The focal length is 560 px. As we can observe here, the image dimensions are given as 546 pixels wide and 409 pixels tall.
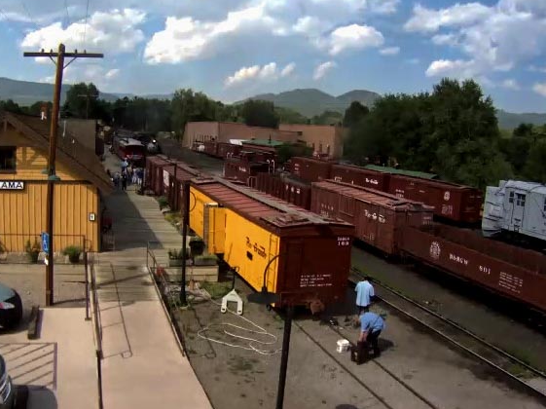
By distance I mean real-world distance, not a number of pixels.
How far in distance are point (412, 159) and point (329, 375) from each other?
50866 mm

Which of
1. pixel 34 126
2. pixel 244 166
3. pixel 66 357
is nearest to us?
pixel 66 357

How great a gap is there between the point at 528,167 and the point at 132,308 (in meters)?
50.3

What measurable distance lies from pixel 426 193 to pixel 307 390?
27.3 m

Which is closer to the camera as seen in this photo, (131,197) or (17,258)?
(17,258)

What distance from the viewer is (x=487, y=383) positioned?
1346cm

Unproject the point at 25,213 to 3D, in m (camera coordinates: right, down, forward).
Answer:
(-10.02, 0.38, 22.67)

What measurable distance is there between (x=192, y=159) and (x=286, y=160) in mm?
13894

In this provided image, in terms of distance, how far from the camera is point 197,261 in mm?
20591

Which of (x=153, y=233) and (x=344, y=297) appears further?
(x=153, y=233)

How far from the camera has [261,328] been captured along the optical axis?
640 inches

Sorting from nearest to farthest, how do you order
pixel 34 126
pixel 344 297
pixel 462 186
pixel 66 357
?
1. pixel 66 357
2. pixel 344 297
3. pixel 34 126
4. pixel 462 186

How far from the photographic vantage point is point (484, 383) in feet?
44.1

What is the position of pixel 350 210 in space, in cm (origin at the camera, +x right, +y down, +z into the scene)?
(385, 31, 2768)

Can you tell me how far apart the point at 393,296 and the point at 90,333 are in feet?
35.3

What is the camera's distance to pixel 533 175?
55541mm

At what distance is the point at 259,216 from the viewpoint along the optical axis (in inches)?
704

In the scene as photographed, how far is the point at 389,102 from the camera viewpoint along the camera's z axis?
6591cm

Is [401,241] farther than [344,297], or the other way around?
[401,241]

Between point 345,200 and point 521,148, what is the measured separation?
50.9m

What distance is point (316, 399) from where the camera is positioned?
12.1 metres

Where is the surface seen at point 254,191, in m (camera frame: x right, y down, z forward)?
(-0.81, -0.58, 24.61)

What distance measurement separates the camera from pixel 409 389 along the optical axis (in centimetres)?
1280
